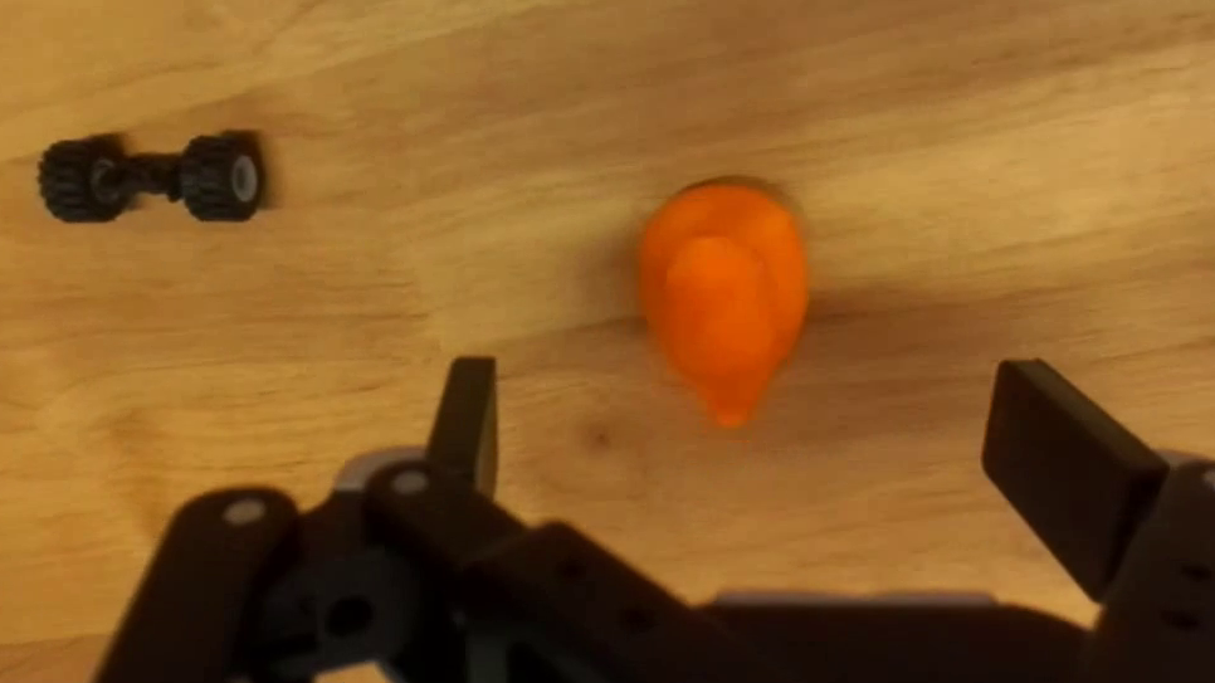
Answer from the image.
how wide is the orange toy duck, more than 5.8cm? No.
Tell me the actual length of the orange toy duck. 5.8cm, roughly.
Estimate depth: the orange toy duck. 19.6cm, roughly.
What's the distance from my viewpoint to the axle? Its depth is about 22.1cm.
